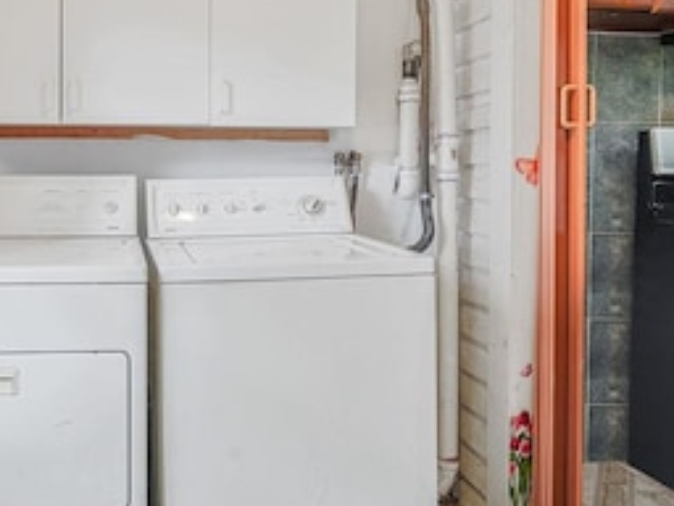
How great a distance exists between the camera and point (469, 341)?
7.37 ft

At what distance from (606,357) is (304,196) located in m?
1.23

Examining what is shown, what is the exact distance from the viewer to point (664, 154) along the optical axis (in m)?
2.54

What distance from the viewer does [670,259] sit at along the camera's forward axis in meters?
2.45

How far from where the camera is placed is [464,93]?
2188 mm

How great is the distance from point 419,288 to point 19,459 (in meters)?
1.00

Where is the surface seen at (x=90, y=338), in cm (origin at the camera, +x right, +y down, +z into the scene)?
(-56, 20, 147)

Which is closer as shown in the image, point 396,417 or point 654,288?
point 396,417

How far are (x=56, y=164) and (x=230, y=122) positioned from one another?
629mm

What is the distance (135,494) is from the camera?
5.08 feet

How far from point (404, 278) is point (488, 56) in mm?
755

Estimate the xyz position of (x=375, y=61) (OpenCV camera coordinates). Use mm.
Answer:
(108, -657, 2329)

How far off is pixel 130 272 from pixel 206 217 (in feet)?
1.89

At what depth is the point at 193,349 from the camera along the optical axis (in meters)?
1.54

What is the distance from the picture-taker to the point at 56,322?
1439 mm

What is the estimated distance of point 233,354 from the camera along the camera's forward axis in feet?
5.15

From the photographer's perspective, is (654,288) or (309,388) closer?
(309,388)

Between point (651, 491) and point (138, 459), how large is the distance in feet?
5.47

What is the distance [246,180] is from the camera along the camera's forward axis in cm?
208

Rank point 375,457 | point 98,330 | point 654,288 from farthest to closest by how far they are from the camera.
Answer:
point 654,288, point 375,457, point 98,330

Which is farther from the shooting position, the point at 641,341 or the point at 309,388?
the point at 641,341

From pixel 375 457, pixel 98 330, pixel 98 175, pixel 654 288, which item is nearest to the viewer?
pixel 98 330

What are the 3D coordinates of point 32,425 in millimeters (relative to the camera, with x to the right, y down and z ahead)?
(-687, 391, 1444)
